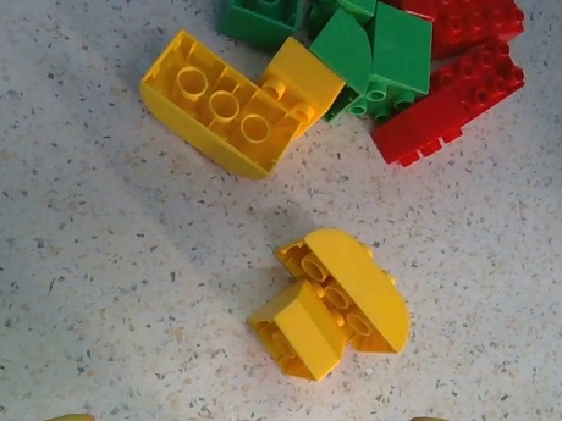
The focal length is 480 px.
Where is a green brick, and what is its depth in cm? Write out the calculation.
Pixel: (262, 9)
Opposite edges: (224, 9), (300, 14)
Size in pixels = √((300 - 224)² + (14 - 9)²) = 76 px
Real size ≈ 3.5 cm
Distance from the camera = focal length · real size / size in pixels = 480 · 3.5 / 76 = 22.1 cm
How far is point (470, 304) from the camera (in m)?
0.254
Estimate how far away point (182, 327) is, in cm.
20.1
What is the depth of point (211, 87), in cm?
19.9
